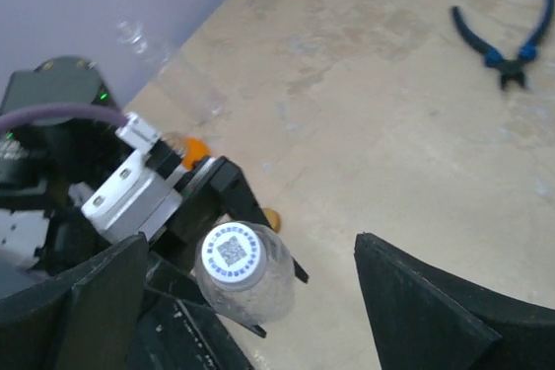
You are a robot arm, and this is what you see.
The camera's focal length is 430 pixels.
Input: What's the lateral misalignment of the white cap relative to the jaws?
Output: I need to move sideways to line up with the white cap, and the move is 0.9 centimetres left.
Input: Checking: how far is the white cap from my camera right now?
Output: The estimated depth of the white cap from the camera is 20.5 centimetres.
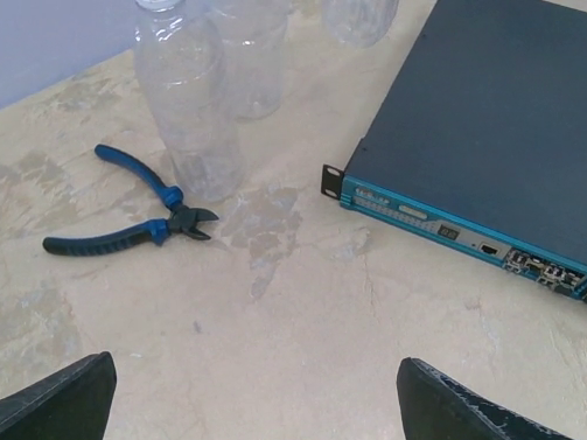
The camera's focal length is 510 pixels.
Input: What's the lateral misalignment of the bottle at <179, 53> relative to the jaws?
Output: I need to move sideways to line up with the bottle at <179, 53>, and the move is 5.8 centimetres left.
Input: Checking: how far is the bottle at <179, 53> from my camera right now?
Output: The estimated depth of the bottle at <179, 53> from the camera is 32.4 centimetres.
